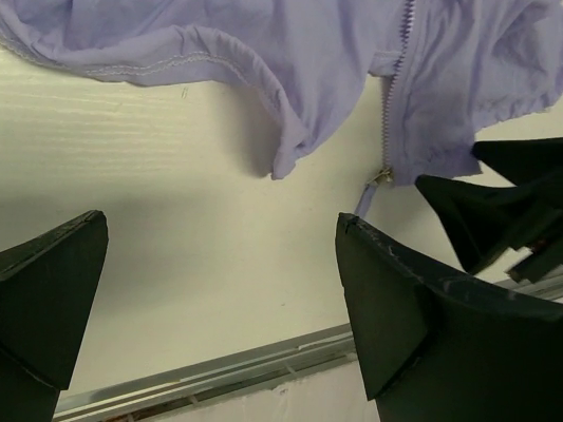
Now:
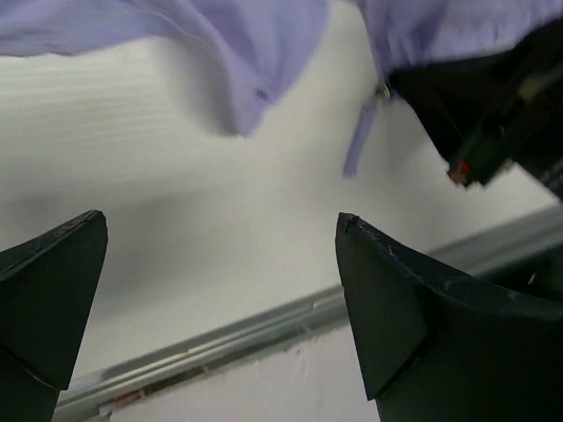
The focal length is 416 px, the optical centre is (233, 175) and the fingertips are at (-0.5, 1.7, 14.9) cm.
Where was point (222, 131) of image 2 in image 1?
[253, 172]
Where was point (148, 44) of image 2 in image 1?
[207, 88]
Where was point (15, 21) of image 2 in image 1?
[114, 53]
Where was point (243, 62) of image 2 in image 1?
[295, 115]
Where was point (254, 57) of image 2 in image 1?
[300, 113]
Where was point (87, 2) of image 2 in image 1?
[175, 45]
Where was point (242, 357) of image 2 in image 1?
[230, 391]
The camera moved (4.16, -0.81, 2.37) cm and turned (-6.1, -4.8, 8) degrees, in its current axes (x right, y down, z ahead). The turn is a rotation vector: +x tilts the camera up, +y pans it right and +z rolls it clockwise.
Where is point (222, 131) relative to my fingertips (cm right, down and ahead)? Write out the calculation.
Match in image 1: (253, 172)
Lens distortion: small
Corrected for the turn = (253, 172) rotated by (6.1, 4.8, -8) degrees = (285, 122)
Shift in x = 285 - 222 = 63 px
Pixels from centre = 285 - 233 = 52 px
Depth = (focal length * move right - pixels from centre * move ahead) / shift = (416 * 4.16 - 52 * 2.37) / 63 = (1730.56 - 123.24) / 63 = 1607.32 / 63 = 25.5 cm
Right of the camera = (x - centre x) * depth / focal length = (222 - 233) * 25.5 / 416 = -0.7 cm
Down from the camera = (y - centre y) * depth / focal length = (131 - 175) * 25.5 / 416 = -2.7 cm
Offset = (right, down, depth) - fingertips = (-0.7, -2.7, 25.5) - (-0.5, 1.7, 14.9) = (-0.2, -4.4, 10.6) cm
If I closed now, would that point be between the fingertips? no
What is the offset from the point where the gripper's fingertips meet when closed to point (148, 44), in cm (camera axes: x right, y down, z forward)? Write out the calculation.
Match in image 1: (207, 88)
Lens distortion: small
Corrected for the turn = (207, 88) rotated by (6.1, 4.8, -8) degrees = (226, 43)
Shift in x = 226 - 148 = 78 px
Pixels from centre = 226 - 233 = -7 px
Depth = (focal length * move right - pixels from centre * move ahead) / shift = (416 * 4.16 - (-7) * 2.37) / 78 = (1730.56 - (-16.59)) / 78 = 1747.15 / 78 = 22.4 cm
Right of the camera = (x - centre x) * depth / focal length = (148 - 233) * 22.4 / 416 = -4.6 cm
Down from the camera = (y - centre y) * depth / focal length = (44 - 175) * 22.4 / 416 = -7.1 cm
Offset = (right, down, depth) - fingertips = (-4.6, -7.1, 22.4) - (-0.5, 1.7, 14.9) = (-4.1, -8.8, 7.5) cm
If I closed now, would that point be between the fingertips? no
